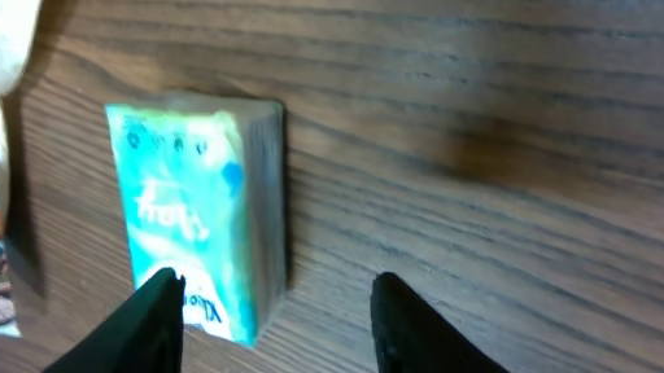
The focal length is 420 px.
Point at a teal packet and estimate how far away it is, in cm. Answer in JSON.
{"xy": [196, 144], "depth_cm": 11.4}
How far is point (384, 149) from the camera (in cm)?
12.1
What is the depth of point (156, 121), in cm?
11.8
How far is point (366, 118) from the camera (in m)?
0.121
